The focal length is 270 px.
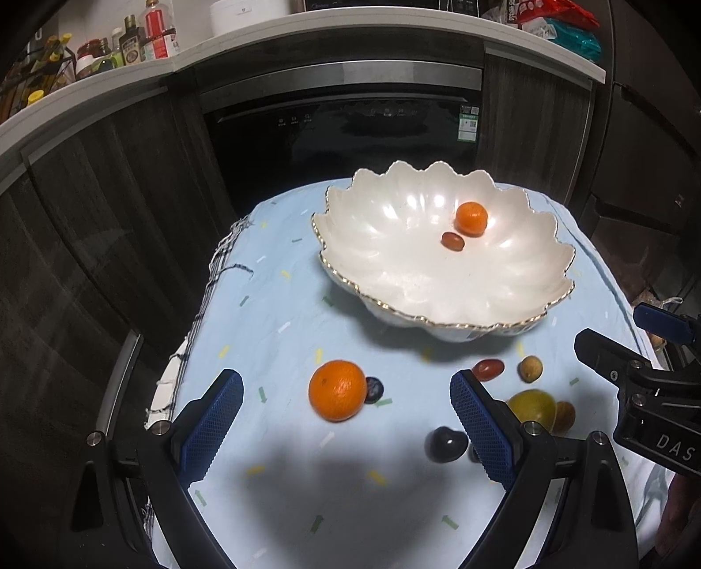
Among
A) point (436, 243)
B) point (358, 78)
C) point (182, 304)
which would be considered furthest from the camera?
point (182, 304)

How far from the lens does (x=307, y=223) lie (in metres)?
0.377

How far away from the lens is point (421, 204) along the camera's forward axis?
360 mm

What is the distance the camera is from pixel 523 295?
0.243m

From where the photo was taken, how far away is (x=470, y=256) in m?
0.302

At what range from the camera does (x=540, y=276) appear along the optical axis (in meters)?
0.243

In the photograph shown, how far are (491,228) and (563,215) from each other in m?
0.186

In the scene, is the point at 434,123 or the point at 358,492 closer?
the point at 358,492

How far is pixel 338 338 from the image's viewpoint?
0.808 feet

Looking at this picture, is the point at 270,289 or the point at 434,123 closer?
the point at 270,289

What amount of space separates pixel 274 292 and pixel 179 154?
0.423 metres

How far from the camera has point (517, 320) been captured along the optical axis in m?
0.202

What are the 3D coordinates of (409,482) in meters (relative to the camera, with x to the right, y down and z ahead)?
(0.044, 0.142, 0.153)

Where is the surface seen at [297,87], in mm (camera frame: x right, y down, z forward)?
(-100, -387, 420)

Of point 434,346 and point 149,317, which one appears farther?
point 149,317

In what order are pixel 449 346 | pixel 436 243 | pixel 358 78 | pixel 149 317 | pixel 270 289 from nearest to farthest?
pixel 449 346, pixel 270 289, pixel 436 243, pixel 149 317, pixel 358 78

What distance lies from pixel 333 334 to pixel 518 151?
59.9cm

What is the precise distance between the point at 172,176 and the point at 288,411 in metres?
0.499

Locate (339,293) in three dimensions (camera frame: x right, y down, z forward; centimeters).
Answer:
(-1.1, 1.0, 28.3)

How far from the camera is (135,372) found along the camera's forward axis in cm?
31.5

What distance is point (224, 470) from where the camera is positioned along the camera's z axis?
0.525 feet

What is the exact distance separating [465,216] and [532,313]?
16.7 cm

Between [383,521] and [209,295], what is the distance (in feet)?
0.971
